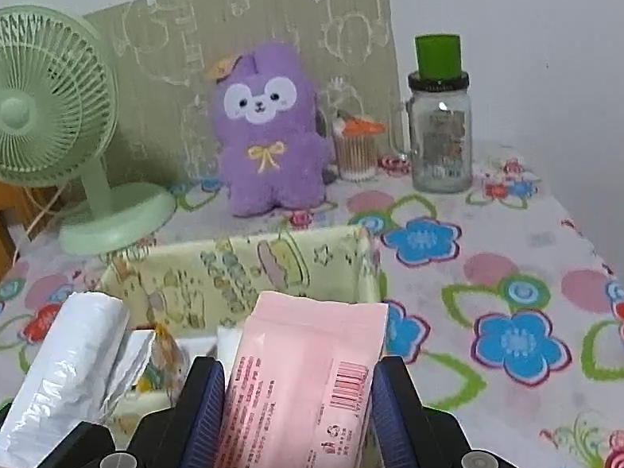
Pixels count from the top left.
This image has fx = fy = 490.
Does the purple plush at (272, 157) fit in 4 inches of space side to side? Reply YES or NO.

NO.

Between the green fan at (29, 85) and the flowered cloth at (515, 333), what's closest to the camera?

That's the flowered cloth.

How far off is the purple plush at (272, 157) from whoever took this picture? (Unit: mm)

Looks like 566 millimetres.

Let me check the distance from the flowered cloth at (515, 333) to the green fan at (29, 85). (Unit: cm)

About 50.9 centimetres.

